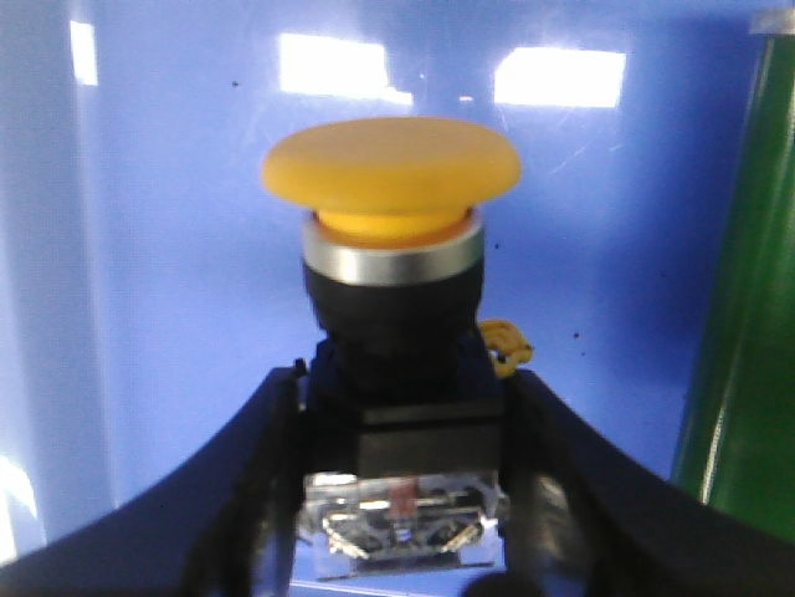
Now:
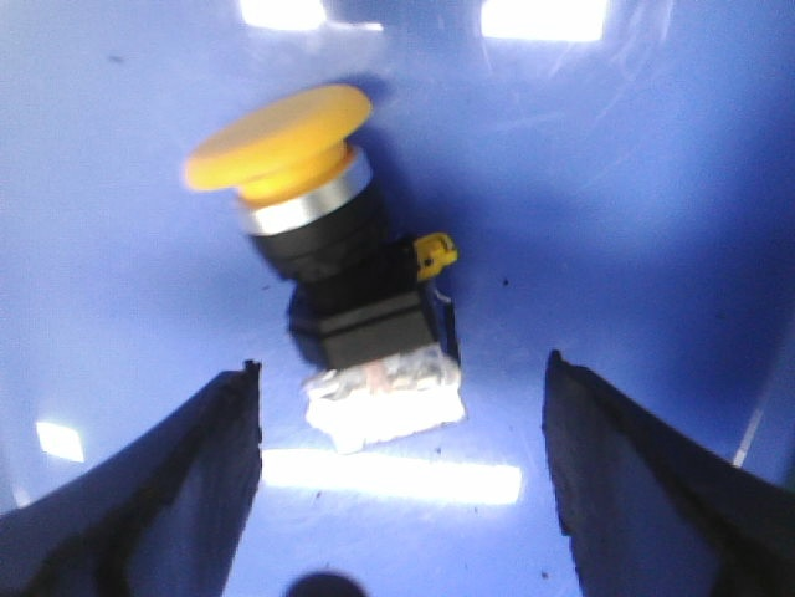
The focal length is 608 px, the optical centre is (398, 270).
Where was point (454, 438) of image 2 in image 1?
hidden
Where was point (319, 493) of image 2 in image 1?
hidden
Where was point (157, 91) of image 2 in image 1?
[257, 104]
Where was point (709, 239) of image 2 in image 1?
[656, 216]
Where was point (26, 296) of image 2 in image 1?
[145, 257]
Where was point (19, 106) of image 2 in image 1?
[159, 113]
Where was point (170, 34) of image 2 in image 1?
[270, 64]
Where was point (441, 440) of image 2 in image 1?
hidden
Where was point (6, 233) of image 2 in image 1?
[137, 207]
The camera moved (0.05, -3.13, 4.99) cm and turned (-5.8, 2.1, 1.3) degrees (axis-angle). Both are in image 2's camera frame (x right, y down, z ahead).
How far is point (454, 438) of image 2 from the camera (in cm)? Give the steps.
In image 1: hidden, so can't triangulate
Depth by eye: about 17.8 cm
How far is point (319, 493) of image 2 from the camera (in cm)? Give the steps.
In image 1: hidden, so can't triangulate
Depth by eye: about 19.2 cm
